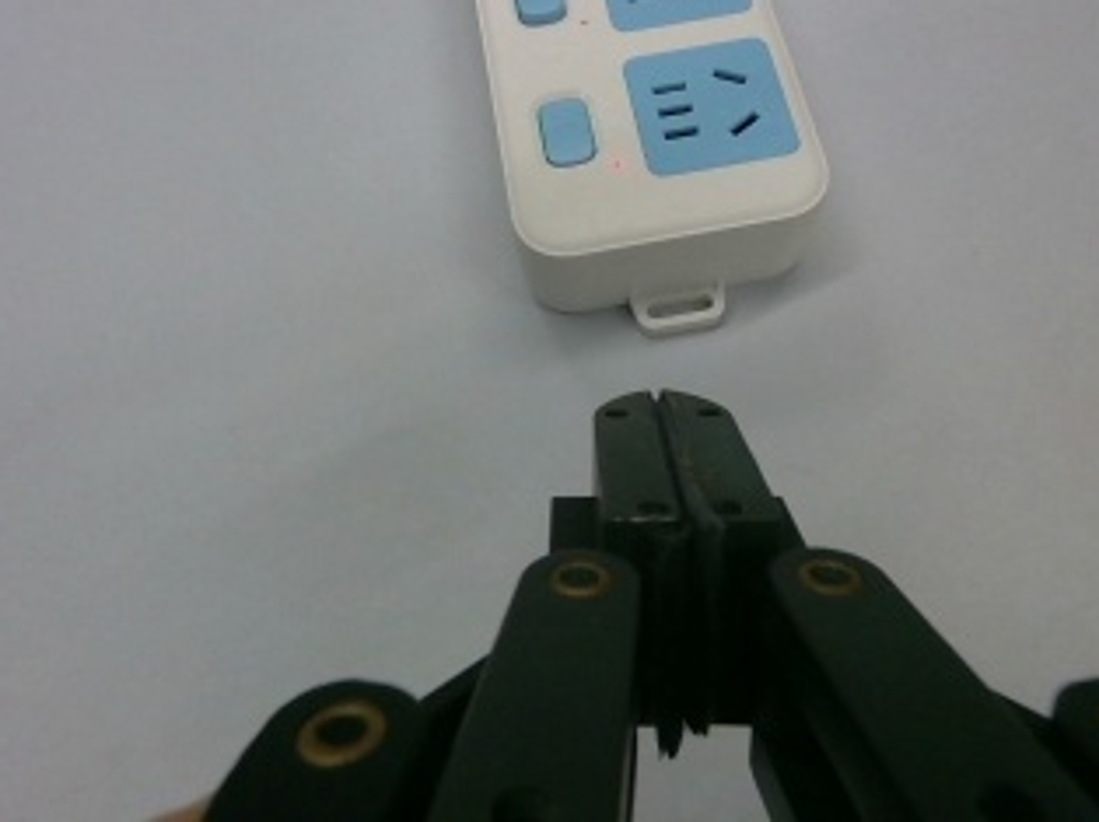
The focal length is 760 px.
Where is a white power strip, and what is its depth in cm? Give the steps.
Pixel: (663, 166)
Edges: (507, 168), (811, 119)
Apparent span = sqrt((811 - 507)^2 + (168 - 119)^2) = 308 px
Real span: about 6.9 cm
Depth = focal length * real span / apparent span = 760 * 6.9 / 308 = 17.0 cm
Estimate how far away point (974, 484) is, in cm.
17.0
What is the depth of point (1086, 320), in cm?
18.3
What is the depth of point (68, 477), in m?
0.18
